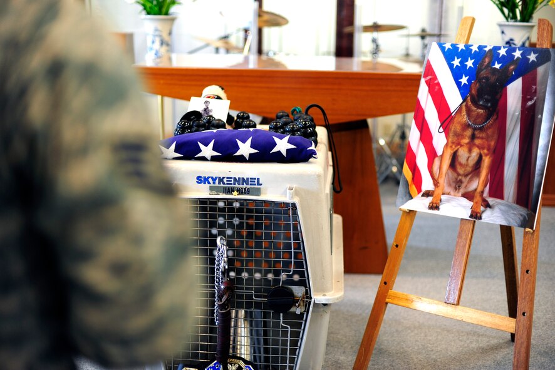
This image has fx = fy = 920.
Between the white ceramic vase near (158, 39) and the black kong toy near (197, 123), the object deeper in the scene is the white ceramic vase.
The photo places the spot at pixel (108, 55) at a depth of 1.4 m.
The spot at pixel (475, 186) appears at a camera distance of 2.7 m.
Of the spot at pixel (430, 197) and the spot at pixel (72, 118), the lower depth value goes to the spot at pixel (72, 118).
